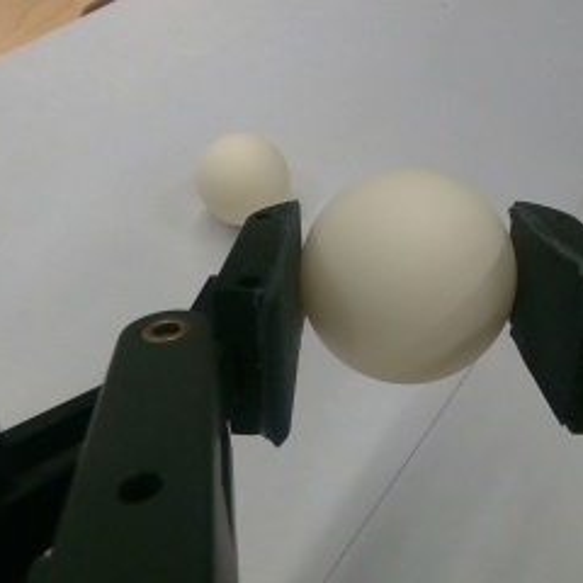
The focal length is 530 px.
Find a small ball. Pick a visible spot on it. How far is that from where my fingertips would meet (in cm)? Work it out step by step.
Where the fingertips would meet: pixel (394, 268), depth ≈ 10.8 cm
Small ball: pixel (244, 178), depth ≈ 21.4 cm
Ahead = object depth - fingertip depth = 21.4 - 10.8 = 10.6 cm
Right of the fingertips ≈ -5.6 cm
Down from the fingertips ≈ -4.1 cm
Straight-line distance = √(ahead² + right² + down²) = √(10.6² + (-5.6)² + (-4.1)²) = 12.7 cm
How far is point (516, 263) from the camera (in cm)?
11.0
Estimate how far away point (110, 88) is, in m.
0.280
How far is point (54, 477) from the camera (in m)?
0.068
